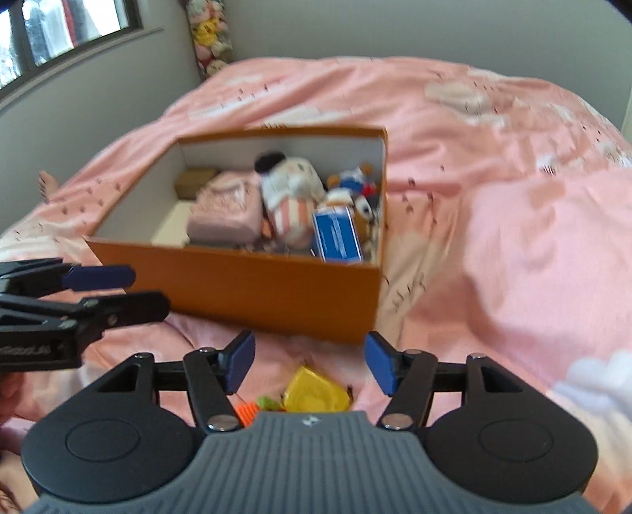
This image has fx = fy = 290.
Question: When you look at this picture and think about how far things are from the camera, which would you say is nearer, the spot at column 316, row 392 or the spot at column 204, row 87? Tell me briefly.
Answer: It's the spot at column 316, row 392.

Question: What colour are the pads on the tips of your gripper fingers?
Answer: The pads on my gripper fingertips are dark blue.

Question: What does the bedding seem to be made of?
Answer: The bedding seems to be made of soft fabric.

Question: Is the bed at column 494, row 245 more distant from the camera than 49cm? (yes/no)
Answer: No

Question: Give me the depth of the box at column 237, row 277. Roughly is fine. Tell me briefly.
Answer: Around 23cm.

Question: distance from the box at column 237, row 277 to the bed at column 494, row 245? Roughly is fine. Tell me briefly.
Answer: I'd say 21cm.

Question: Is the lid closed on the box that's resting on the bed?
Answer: No, the box is open.

